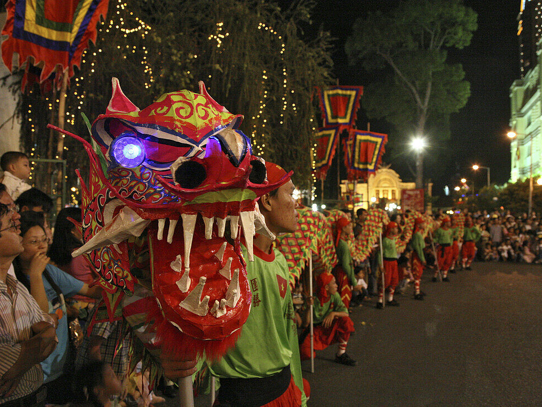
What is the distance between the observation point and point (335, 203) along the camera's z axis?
59.5 ft

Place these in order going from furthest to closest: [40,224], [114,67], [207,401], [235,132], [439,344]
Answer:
1. [114,67]
2. [439,344]
3. [207,401]
4. [40,224]
5. [235,132]

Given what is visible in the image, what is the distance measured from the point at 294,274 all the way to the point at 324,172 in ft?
34.0

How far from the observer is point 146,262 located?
1662 mm

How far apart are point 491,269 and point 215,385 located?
16379mm

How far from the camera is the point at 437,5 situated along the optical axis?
27861mm

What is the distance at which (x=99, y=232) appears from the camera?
4.93 feet

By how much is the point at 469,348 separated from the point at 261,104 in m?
6.32

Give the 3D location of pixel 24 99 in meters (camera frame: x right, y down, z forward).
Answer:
(-4.47, -1.89, 7.81)

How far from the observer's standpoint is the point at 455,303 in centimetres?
985

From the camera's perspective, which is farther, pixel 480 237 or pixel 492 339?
pixel 480 237

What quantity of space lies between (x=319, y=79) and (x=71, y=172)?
6.46 metres

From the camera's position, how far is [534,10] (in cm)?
6655

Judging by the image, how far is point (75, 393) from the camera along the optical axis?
2944mm

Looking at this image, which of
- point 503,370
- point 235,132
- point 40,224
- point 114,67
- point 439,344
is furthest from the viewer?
point 114,67

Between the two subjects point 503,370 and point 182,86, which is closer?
point 503,370

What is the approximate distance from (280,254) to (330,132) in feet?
34.8

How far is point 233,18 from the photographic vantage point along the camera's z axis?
9.31 meters

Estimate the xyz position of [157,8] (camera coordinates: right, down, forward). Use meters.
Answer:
(-2.47, -4.23, 9.31)

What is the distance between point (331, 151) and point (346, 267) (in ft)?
24.2

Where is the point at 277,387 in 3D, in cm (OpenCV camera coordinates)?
(4, 105, 241)

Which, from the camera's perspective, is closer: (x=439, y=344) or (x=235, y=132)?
(x=235, y=132)

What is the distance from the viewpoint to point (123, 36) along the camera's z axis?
8.21 m
